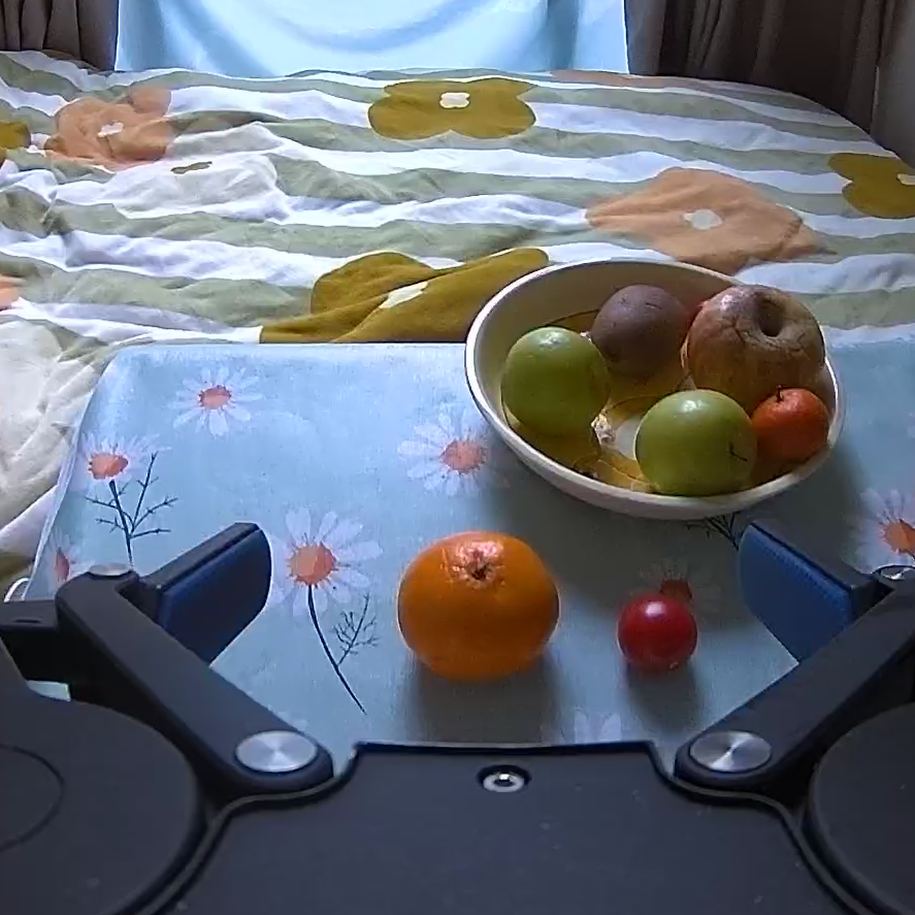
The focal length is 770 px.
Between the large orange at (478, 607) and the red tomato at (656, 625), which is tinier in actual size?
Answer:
the red tomato
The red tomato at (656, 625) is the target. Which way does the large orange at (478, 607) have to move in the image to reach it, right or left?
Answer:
right
